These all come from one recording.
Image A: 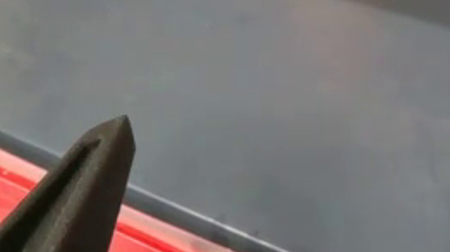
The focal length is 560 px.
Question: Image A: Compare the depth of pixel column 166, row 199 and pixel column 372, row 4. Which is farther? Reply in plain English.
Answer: Comparing pixel column 166, row 199 with pixel column 372, row 4, the object at greater depth is pixel column 372, row 4.

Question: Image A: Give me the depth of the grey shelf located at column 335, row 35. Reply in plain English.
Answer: The camera's distance to the grey shelf located at column 335, row 35 comes out to 26.9 cm.

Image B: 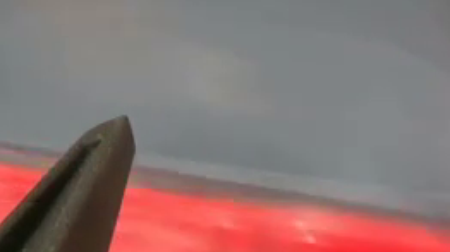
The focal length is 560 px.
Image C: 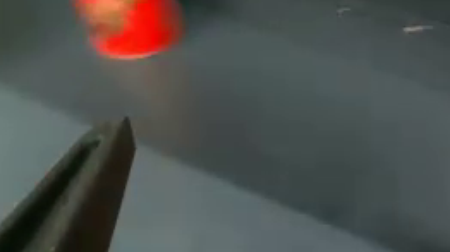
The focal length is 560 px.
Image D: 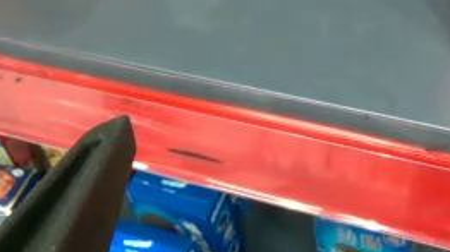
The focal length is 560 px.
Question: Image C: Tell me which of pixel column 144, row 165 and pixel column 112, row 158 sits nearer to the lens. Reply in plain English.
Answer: Checking pixel column 144, row 165 against pixel column 112, row 158, the one with less depth is pixel column 112, row 158.

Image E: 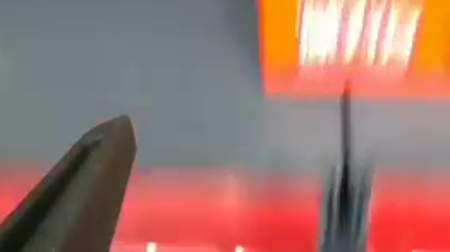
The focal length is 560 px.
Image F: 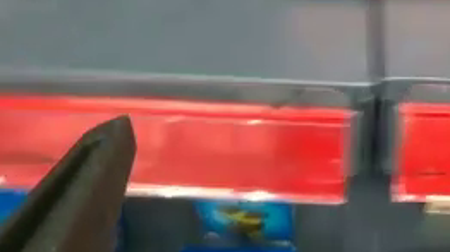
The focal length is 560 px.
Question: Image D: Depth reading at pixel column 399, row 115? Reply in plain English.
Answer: Seen from the camera, pixel column 399, row 115 lies at a depth of 21.9 cm.

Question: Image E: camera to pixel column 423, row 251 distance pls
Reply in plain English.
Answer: The camera sees pixel column 423, row 251 at a depth of 22.6 cm.

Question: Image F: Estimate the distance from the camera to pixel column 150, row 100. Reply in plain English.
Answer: From the lens, pixel column 150, row 100 is about 22.5 cm away.

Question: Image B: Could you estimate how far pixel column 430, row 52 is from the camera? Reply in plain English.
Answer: The camera sees pixel column 430, row 52 at a depth of 24.4 cm.

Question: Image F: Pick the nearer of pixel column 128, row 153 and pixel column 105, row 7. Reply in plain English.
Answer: Measured from the camera, the closer of pixel column 128, row 153 and pixel column 105, row 7 is pixel column 128, row 153.

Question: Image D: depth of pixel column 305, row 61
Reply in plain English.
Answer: The range from the camera to pixel column 305, row 61 is 25.2 cm.

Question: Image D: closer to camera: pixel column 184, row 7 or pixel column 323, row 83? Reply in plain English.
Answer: Looking at pixel column 184, row 7 and pixel column 323, row 83, the camera sits closer to pixel column 323, row 83.

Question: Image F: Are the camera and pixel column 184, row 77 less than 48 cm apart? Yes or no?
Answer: Yes.

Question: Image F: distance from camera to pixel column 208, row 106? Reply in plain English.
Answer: In camera coordinates, pixel column 208, row 106 has a depth of 21.5 cm.

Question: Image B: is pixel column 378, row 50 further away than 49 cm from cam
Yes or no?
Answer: No.

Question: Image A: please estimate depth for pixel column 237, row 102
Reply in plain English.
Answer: Pixel column 237, row 102 has a depth from the camera of 24.6 cm.

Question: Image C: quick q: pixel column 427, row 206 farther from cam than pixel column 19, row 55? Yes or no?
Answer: No.

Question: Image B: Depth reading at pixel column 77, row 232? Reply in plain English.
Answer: As far as I can tell, pixel column 77, row 232 is 9.4 cm from the camera.

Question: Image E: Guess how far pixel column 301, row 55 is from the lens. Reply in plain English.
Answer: The z-distance from the camera to pixel column 301, row 55 is 24.5 cm.

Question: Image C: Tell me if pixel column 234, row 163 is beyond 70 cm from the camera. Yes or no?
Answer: No.

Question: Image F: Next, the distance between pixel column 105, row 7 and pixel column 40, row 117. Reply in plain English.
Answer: Pixel column 105, row 7 and pixel column 40, row 117 sit about 5.5 cm from each other.

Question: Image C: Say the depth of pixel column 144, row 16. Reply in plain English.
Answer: Seen from the camera, pixel column 144, row 16 lies at a depth of 43.8 cm.

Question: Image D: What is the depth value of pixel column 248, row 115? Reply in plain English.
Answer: Relative to the camera, pixel column 248, row 115 sits at a depth of 24.0 cm.

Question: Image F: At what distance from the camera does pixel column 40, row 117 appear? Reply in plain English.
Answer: Looking through the camera, pixel column 40, row 117 is about 22.8 cm away.

